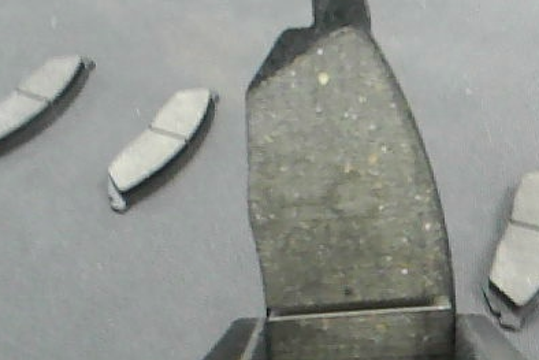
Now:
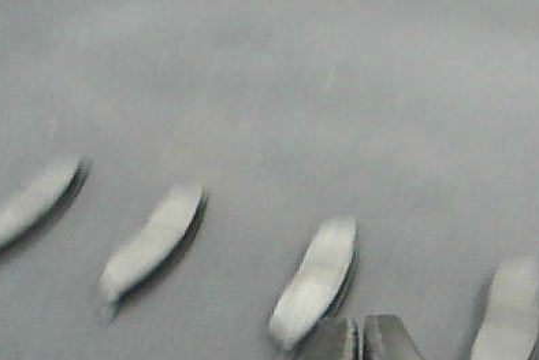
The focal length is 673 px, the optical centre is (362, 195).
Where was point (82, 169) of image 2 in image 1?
[86, 62]
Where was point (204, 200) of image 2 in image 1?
[215, 99]
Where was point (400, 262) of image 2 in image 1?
hidden
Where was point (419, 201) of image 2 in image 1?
[441, 106]
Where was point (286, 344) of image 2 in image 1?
hidden
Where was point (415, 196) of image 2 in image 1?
[437, 100]
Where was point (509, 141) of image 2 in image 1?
out of view
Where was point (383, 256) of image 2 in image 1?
hidden
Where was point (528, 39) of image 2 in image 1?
out of view
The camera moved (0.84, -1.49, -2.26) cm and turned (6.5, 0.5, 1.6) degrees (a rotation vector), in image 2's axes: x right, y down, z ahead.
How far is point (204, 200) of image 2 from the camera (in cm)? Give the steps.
Match in image 1: (215, 99)
Lens distortion: small
Corrected for the turn = (215, 99) rotated by (-6.5, -0.5, -1.6) degrees = (209, 180)
Parallax in y = 180 − 200 = -20 px
Pixels from centre = 180 − 195 = -15 px
Depth = (focal length × move down − pixels from centre × move ahead) ÷ parallax = (673 × (-1.49) − (-15) × (-2.26)) ÷ (-20) = (-1002.77 − 33.9) ÷ (-20) = -1036.67 ÷ (-20) = 51.8 cm
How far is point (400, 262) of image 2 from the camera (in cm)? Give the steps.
Match in image 1: hidden, so can't triangulate
Estimated depth ≈ 46.6 cm
